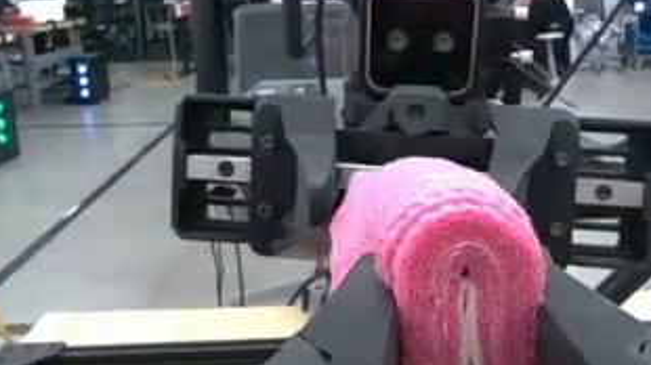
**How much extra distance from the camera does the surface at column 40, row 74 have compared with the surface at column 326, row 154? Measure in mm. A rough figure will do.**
5542 mm

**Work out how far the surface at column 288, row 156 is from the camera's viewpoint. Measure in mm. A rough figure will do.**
234 mm

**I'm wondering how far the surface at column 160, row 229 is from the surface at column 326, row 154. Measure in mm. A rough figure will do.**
3348 mm

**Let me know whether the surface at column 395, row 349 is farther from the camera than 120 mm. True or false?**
False

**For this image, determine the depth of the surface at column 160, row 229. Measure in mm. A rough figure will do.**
3465 mm

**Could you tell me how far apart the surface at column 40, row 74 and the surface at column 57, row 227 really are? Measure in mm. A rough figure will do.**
2672 mm

